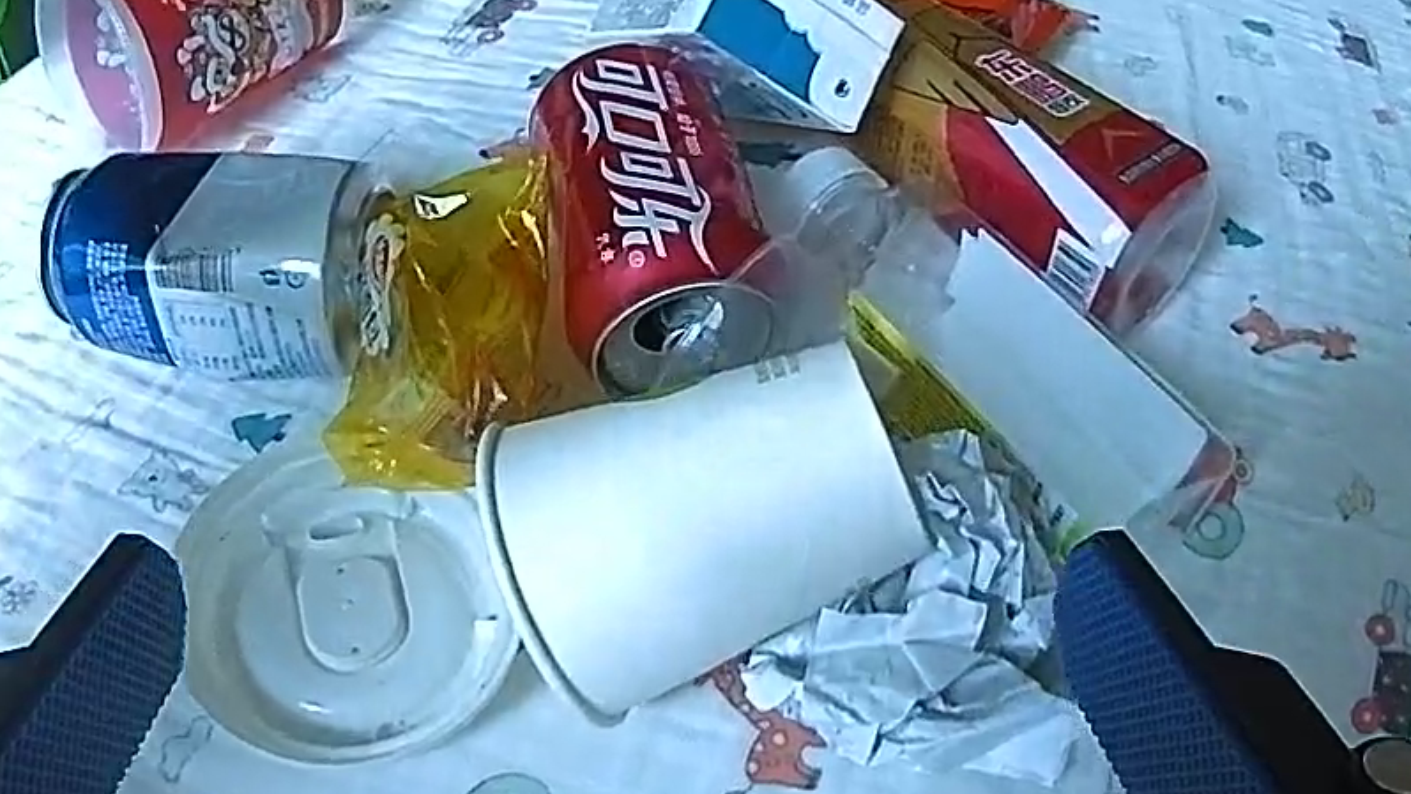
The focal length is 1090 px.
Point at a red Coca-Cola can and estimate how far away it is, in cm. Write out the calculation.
Pixel: (658, 229)
Opposite edges: (556, 231), (754, 199)
Apparent size = √((754 − 556)² + (231 − 199)²) = 201 px
Actual size ≈ 5.5 cm
Distance = focal length × actual size ÷ apparent size = 1090 × 5.5 ÷ 201 = 29.8 cm
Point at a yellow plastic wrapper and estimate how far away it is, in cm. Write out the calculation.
Pixel: (451, 317)
Opposite edges: (364, 301), (541, 334)
Apparent size = √((541 − 364)² + (334 − 301)²) = 180 px
Actual size ≈ 4.8 cm
Distance = focal length × actual size ÷ apparent size = 1090 × 4.8 ÷ 180 = 29.1 cm
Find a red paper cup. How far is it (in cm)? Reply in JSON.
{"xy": [156, 46], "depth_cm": 37.6}
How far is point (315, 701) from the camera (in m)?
0.25
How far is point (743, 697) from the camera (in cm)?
25.4
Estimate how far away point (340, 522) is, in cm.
28.8
